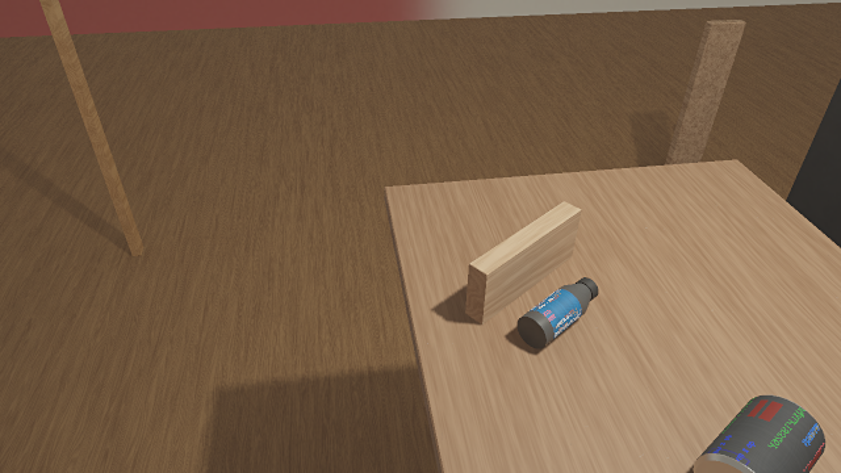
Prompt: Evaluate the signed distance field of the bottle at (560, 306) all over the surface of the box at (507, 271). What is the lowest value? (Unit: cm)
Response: 4 cm.

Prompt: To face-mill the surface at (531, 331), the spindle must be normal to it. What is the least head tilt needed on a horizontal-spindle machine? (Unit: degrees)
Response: 0°.

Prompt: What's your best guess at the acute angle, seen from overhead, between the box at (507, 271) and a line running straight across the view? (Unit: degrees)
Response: 44°.

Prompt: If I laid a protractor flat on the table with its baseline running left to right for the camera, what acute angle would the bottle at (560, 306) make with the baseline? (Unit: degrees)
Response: 43°.

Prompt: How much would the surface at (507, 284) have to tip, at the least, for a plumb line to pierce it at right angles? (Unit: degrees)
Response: 90°.

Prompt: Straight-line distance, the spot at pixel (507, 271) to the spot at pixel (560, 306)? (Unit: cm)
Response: 8 cm.

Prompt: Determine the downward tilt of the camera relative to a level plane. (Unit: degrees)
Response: 37°.

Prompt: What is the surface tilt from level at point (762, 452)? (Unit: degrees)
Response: 3°.

